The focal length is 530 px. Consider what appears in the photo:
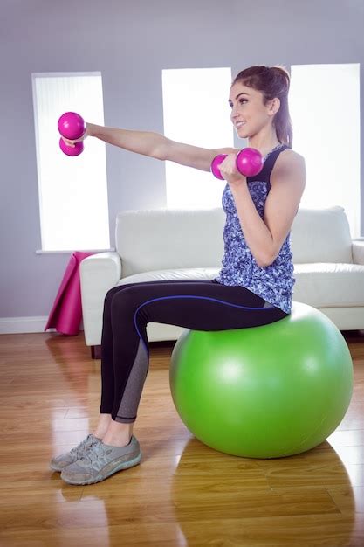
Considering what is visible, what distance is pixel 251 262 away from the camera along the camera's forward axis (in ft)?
5.19

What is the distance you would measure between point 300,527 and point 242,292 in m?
0.64

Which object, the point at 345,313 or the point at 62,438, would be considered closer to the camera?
the point at 62,438

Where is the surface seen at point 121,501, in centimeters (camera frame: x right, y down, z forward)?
(-16, 62, 143)

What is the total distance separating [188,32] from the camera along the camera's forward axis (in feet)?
12.3

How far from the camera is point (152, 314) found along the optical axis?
156cm

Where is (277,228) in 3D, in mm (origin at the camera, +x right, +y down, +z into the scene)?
(265, -125, 1472)

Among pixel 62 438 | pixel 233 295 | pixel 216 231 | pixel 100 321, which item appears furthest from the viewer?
pixel 216 231

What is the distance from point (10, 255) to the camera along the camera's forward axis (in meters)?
3.85

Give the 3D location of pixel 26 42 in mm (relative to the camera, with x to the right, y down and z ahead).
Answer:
(-1091, -1622, 3709)

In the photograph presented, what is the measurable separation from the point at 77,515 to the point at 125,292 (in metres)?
0.61

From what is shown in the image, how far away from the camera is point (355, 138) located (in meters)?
3.93

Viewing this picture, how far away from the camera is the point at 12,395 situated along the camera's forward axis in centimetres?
243

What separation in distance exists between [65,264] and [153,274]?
3.54 feet

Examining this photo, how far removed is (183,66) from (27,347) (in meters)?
2.23

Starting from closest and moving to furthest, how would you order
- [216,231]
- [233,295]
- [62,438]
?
1. [233,295]
2. [62,438]
3. [216,231]

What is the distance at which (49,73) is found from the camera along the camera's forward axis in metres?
3.74

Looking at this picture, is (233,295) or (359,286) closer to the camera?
(233,295)

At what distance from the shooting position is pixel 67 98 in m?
3.81

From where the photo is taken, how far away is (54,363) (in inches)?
118

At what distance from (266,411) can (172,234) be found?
6.97 ft

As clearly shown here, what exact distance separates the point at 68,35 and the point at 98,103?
50cm

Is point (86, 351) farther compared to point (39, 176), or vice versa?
point (39, 176)
